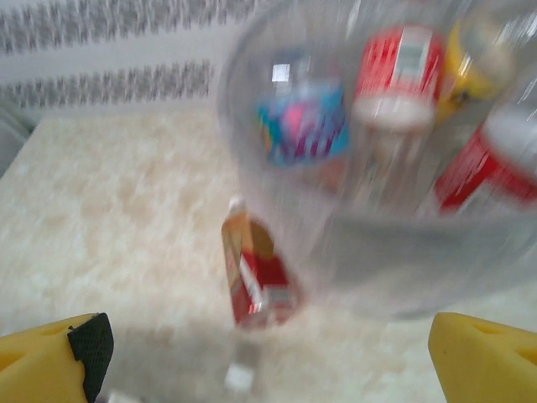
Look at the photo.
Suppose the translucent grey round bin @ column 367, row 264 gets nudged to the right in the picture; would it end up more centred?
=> no
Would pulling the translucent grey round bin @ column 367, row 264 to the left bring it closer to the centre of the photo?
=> yes
